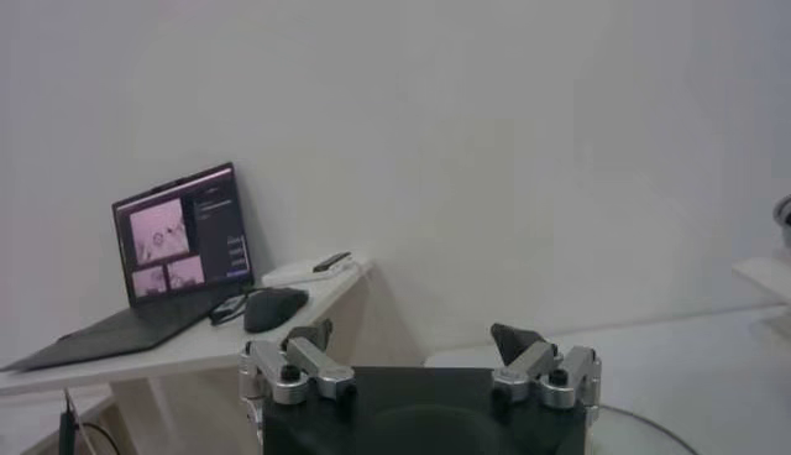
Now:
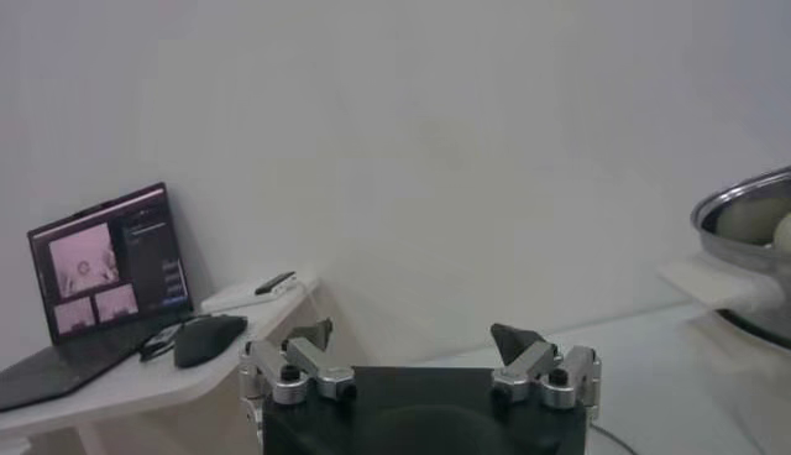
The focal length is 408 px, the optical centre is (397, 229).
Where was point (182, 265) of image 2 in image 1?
[245, 240]
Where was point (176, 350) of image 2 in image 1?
[244, 317]
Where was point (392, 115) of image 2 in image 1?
[453, 102]
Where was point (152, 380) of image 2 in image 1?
[222, 341]
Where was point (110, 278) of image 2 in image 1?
[181, 250]
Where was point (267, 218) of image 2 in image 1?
[326, 199]
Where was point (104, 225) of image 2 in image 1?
[177, 200]
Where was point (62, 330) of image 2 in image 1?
[138, 294]
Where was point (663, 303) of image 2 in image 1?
[730, 305]
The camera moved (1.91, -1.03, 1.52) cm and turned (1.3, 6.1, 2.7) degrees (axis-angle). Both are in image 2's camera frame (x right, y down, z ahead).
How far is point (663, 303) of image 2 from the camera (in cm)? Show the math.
Match in image 1: (730, 305)
Lens distortion: small
With the camera's turn undone = (730, 305) rotated by (-1.3, -6.1, -2.7) degrees = (667, 295)
Shift in y = 295 - 303 = -8 px, too small to triangulate
Estimated depth ≈ 63.8 cm
